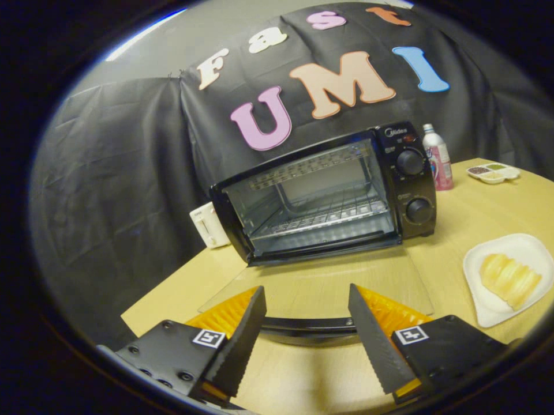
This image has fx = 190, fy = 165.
What depth would a depth sensor at the camera report for the pink-labelled bottle? About 0.311 m.
distance camera the point at column 423, row 161 About 0.178 m.
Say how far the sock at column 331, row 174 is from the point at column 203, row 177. The camera can't see the sock from here.
